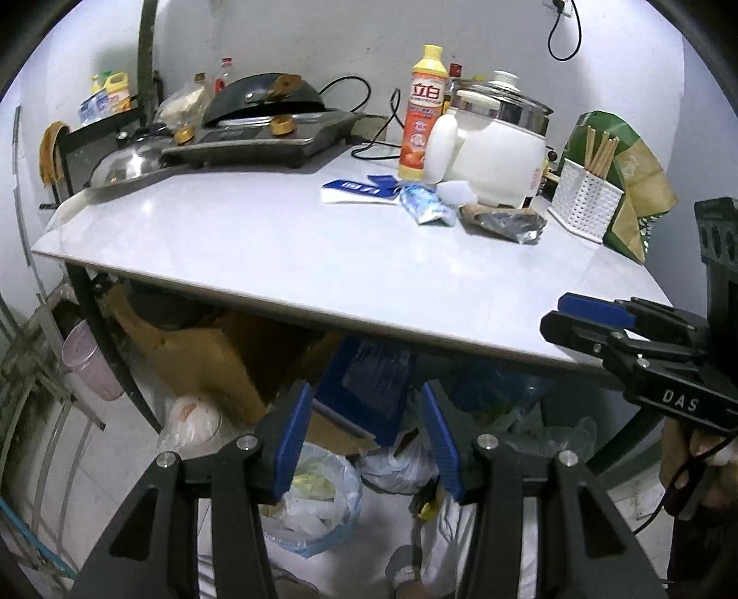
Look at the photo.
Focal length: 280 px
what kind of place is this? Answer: It looks like a basic indoor kitchen or cooking area with a table against the wall.
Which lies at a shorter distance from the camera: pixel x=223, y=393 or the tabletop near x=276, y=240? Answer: the tabletop near x=276, y=240
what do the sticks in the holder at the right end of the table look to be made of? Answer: Wood or bamboo
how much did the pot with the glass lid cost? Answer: Can't tell from the photo
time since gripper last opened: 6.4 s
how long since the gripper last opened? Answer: The gripper last opened 6.4 s ago.
